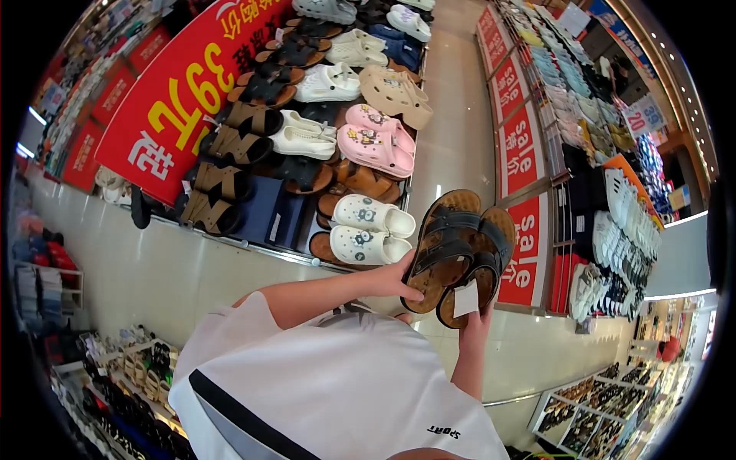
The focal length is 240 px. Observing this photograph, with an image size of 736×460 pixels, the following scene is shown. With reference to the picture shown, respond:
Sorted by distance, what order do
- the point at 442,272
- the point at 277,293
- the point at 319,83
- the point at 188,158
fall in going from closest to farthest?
1. the point at 277,293
2. the point at 442,272
3. the point at 188,158
4. the point at 319,83

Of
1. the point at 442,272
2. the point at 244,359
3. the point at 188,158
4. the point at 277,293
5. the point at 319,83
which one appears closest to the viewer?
the point at 244,359

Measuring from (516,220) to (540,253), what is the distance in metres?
0.345

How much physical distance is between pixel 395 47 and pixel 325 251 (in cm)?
99.3

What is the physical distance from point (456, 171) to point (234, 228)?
172.4 cm

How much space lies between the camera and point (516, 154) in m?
1.426

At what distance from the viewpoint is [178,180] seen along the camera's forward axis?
1.744 ft

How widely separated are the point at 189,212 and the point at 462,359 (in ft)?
2.456

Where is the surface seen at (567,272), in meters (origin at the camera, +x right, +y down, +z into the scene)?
(1.014, 0.182, 0.837)

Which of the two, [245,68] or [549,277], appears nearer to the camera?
[245,68]

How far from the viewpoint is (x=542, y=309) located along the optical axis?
0.912 m

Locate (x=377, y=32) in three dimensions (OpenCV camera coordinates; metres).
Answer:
(0.063, -0.990, 0.821)

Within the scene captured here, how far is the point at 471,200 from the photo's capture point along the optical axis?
1.443 ft

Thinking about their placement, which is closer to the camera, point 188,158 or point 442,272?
point 442,272

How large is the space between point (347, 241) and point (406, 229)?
0.183 metres

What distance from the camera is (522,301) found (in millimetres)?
1074

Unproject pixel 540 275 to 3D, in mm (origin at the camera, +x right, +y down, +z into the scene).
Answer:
(964, 218, 1004)

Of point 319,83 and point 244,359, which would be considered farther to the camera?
point 319,83

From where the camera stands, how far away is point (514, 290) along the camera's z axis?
3.911 feet

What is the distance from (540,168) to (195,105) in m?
1.777

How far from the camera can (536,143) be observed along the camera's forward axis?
1186 millimetres

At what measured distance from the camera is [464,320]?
421 millimetres

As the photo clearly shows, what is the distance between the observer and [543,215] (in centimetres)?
108.2
